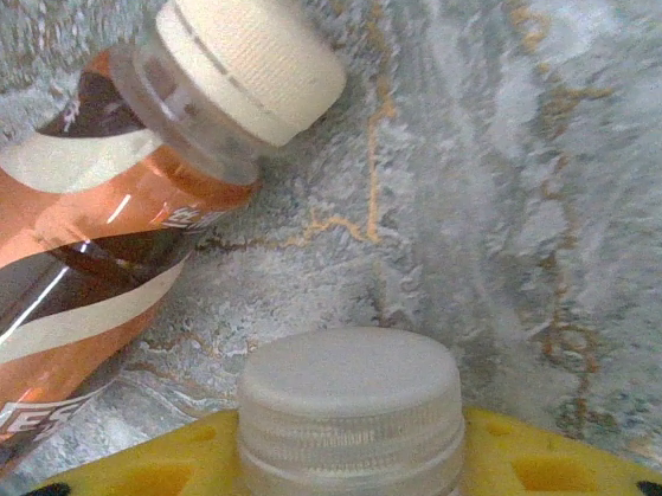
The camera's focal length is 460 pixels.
Find the difference in distance from the camera, point (x=515, y=308) versus the white-capped bottle at (x=348, y=431).
Answer:
1.0 in
So how far is point (x=610, y=243) from point (x=313, y=172)?
Answer:
2.4 in
Give me the direct distance from point (x=69, y=129) to the white-capped bottle at (x=348, y=431).
Answer:
2.7 in
